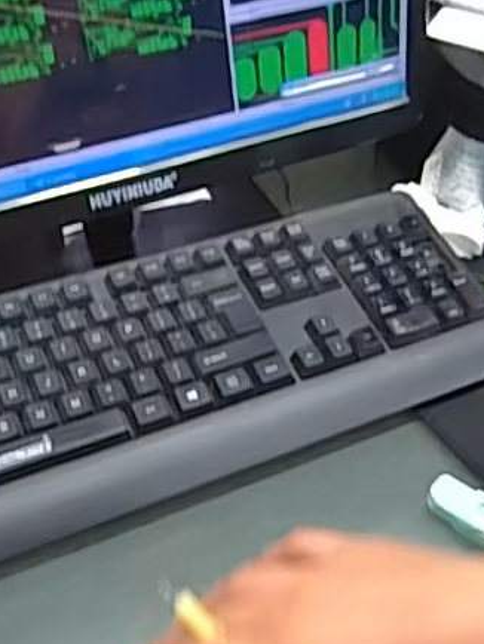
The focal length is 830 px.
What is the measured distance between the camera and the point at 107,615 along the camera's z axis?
1.333 feet

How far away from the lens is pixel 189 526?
0.442 metres

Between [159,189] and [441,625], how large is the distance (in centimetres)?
34.7

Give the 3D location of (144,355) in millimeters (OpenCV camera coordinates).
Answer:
(-55, 20, 484)

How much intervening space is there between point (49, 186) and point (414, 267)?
9.07 inches

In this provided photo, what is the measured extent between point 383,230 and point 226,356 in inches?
5.96

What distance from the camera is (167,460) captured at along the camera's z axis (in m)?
0.455

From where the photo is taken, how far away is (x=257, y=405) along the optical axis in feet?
1.558

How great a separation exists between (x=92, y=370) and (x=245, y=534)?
0.413ft

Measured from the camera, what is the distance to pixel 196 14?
501mm

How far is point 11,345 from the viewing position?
1.592 feet

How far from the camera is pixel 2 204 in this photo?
51.2 centimetres

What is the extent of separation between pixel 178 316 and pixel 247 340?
0.143ft

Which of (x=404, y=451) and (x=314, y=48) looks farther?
(x=314, y=48)

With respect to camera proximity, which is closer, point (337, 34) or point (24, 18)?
point (24, 18)

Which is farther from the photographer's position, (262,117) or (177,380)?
(262,117)

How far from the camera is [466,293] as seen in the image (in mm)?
525

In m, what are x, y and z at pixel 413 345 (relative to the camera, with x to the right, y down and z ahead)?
(0.105, 0.014, 0.502)

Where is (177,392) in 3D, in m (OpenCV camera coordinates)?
(-0.035, 0.040, 0.468)

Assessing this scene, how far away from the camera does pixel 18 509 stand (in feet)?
1.417
